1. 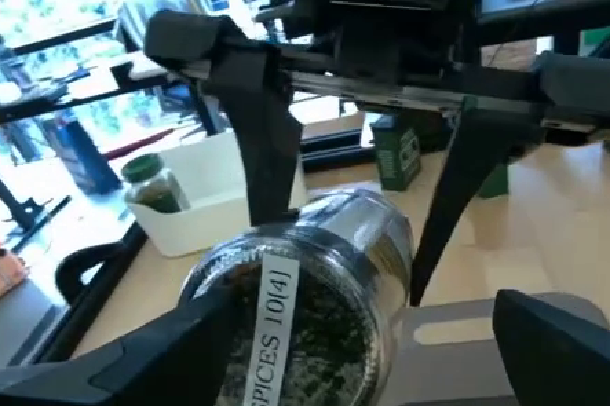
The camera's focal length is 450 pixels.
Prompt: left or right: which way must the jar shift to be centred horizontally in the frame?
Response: right

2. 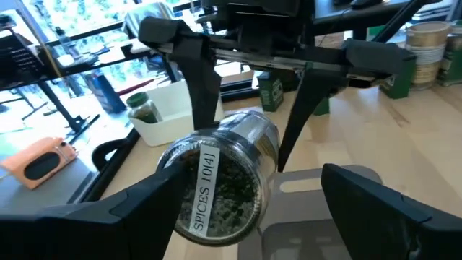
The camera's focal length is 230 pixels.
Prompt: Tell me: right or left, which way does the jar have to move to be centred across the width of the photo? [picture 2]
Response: right

